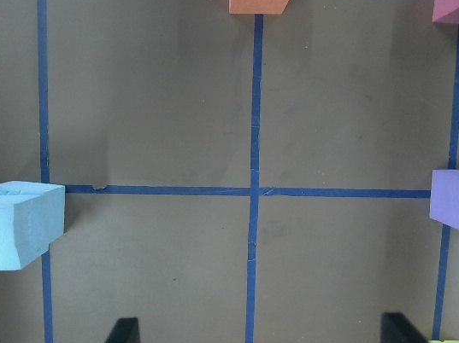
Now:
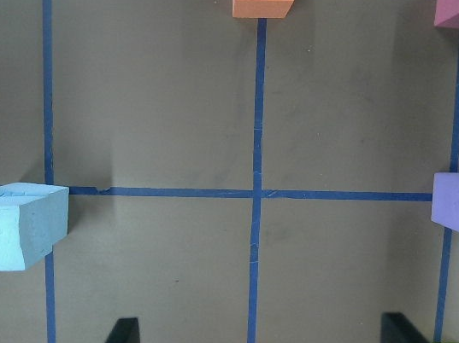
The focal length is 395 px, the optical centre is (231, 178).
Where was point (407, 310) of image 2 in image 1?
[406, 308]
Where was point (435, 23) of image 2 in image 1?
[433, 18]
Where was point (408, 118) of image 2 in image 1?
[406, 114]
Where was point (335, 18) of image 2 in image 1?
[333, 14]
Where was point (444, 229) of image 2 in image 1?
[443, 226]
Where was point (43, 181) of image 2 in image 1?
[38, 179]
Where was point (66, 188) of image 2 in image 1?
[62, 187]
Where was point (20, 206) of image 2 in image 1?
[15, 205]
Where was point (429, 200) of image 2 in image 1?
[427, 196]
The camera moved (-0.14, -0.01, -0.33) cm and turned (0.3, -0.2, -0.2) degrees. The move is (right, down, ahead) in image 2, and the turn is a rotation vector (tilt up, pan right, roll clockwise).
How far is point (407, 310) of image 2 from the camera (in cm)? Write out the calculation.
Match in image 1: (406, 308)
Lens distortion: small
With the camera's turn undone = (406, 308) rotated by (-0.3, 0.2, 0.2) degrees = (407, 311)
Shift in y = 311 - 310 = 1 px, too small to triangulate
Depth ≈ 49.8 cm
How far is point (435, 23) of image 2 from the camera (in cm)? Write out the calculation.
Match in image 1: (433, 18)
Lens distortion: small
With the camera's turn undone = (433, 18) rotated by (-0.3, 0.2, 0.2) degrees = (435, 21)
Shift in y = 21 - 23 = -2 px, too small to triangulate
Depth ≈ 45.9 cm
